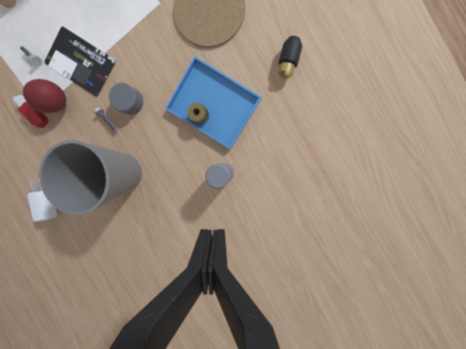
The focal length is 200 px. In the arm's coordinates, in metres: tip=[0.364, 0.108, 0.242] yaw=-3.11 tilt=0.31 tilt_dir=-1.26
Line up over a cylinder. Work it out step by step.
Cylinder: at (219, 175)
Going straight down, the gripper lands at: (234, 192)
Offset right in the image ≈ -0.012 m
Offset up in the image ≈ 0.026 m
Image right, in the arm's axes = (cos(yaw), sin(yaw)) = (cos(-3.11), sin(-3.11)) = (-1.000, -0.032)
Image up, in the arm's axes = (-sin(yaw), cos(yaw)) = (0.032, -1.000)
Move = offset right · image right + offset up · image up = -0.012 · (-1.000, -0.032) + 0.026 · (0.032, -1.000) = (0.013, -0.026) m
New position = tip + move = (0.364, 0.108) + (0.013, -0.026) = (0.377, 0.082) m
Length of the move = √(0.013² + (-0.026)²) = 0.029 m
Lined up before the move (within 0.02 m)? 0.029 ≥ 0.02, so no
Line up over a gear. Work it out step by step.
Gear: at (195, 110)
Going straight down, the gripper lands at: (234, 192)
Offset right in the image ≈ -0.046 m
Offset up in the image ≈ 0.100 m
Image right, in the arm's axes = (cos(yaw), sin(yaw)) = (cos(-3.11), sin(-3.11)) = (-1.000, -0.032)
Image up, in the arm's axes = (-sin(yaw), cos(yaw)) = (0.032, -1.000)
Move = offset right · image right + offset up · image up = -0.046 · (-1.000, -0.032) + 0.100 · (0.032, -1.000) = (0.049, -0.099) m
New position = tip + move = (0.364, 0.108) + (0.049, -0.099) = (0.413, 0.009) m
Length of the move = √(0.049² + (-0.099)²) = 0.110 m
Lined up before the move (within 0.02 m)? 0.110 ≥ 0.02, so no
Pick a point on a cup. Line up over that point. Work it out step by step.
Cup: at (84, 176)
Going straight down, the gripper lands at: (234, 192)
Offset right in the image ≈ -0.176 m
Offset up in the image ≈ 0.023 m
Image right, in the arm's axes = (cos(yaw), sin(yaw)) = (cos(-3.11), sin(-3.11)) = (-1.000, -0.032)
Image up, in the arm's axes = (-sin(yaw), cos(yaw)) = (0.032, -1.000)
Move = offset right · image right + offset up · image up = -0.176 · (-1.000, -0.032) + 0.023 · (0.032, -1.000) = (0.177, -0.017) m
New position = tip + move = (0.364, 0.108) + (0.177, -0.017) = (0.541, 0.091) m
Length of the move = √(0.177² + (-0.017)²) = 0.178 m
Lined up before the move (within 0.02 m)? 0.178 ≥ 0.02, so no
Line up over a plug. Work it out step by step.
Plug: at (290, 56)
Going straight down, the gripper lands at: (234, 192)
Offset right in the image ≈ 0.062 m
Offset up in the image ≈ 0.155 m
Image right, in the arm's axes = (cos(yaw), sin(yaw)) = (cos(-3.11), sin(-3.11)) = (-1.000, -0.032)
Image up, in the arm's axes = (-sin(yaw), cos(yaw)) = (0.032, -1.000)
Move = offset right · image right + offset up · image up = 0.062 · (-1.000, -0.032) + 0.155 · (0.032, -1.000) = (-0.057, -0.157) m
New position = tip + move = (0.364, 0.108) + (-0.057, -0.157) = (0.307, -0.049) m
Length of the move = √((-0.057)² + (-0.157)²) = 0.167 m
Lined up before the move (within 0.02 m)? 0.167 ≥ 0.02, so no
